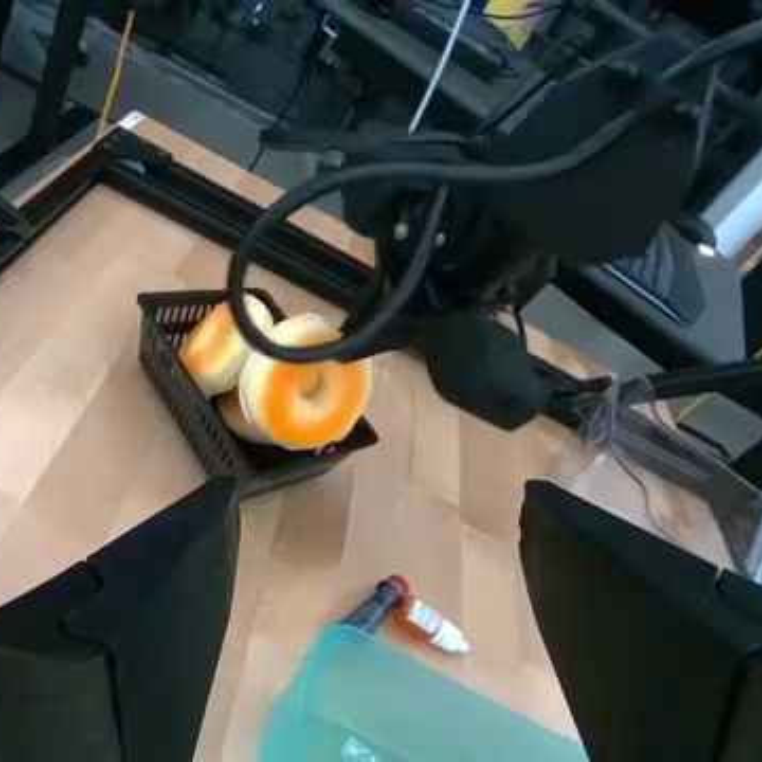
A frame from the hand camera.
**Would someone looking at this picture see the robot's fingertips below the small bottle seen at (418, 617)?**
no

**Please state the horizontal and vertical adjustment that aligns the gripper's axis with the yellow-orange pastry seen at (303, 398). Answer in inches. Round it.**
left: 1, then down: 4

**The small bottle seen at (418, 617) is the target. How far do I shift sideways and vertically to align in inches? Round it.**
right: 2, then down: 9

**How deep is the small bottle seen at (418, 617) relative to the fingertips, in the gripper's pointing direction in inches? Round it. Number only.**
10

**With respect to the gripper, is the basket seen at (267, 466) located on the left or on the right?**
left

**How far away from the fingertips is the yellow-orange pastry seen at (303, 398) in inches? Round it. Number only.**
12

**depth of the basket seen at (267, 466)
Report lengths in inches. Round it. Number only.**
17

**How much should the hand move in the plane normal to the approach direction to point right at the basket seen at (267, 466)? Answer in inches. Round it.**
left: 2, then down: 6

